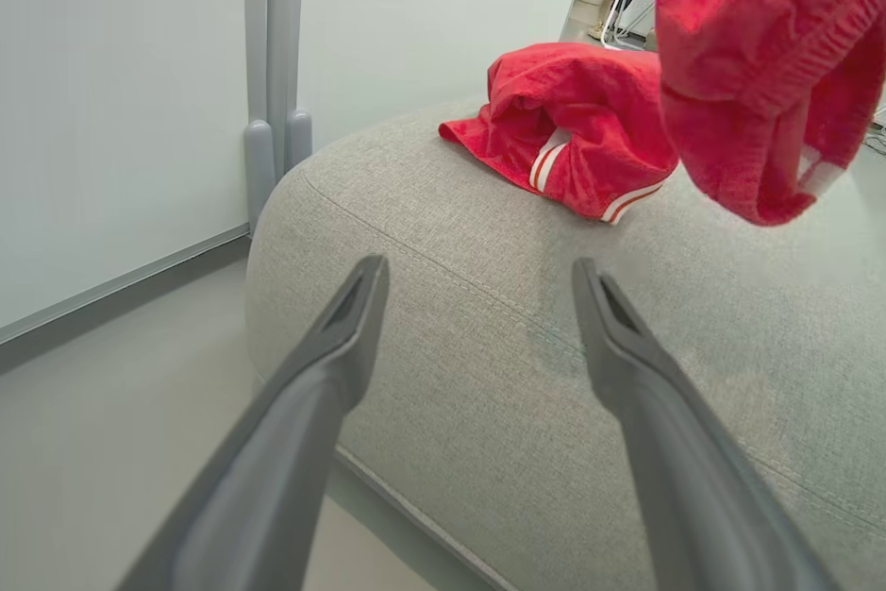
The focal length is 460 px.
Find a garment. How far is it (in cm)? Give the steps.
Pixel: (564, 132)
Opposite edges: (495, 61), (668, 174)
Span in pixels = sqrt((668 - 495)**2 + (174 - 61)**2) = 207 px
Actual span ~ 16.2 cm
Depth = focal length * actual span / span in pixels = 460 * 16.2 / 207 = 36.0 cm
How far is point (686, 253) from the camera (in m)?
0.334
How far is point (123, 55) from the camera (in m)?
0.431
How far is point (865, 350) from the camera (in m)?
0.301
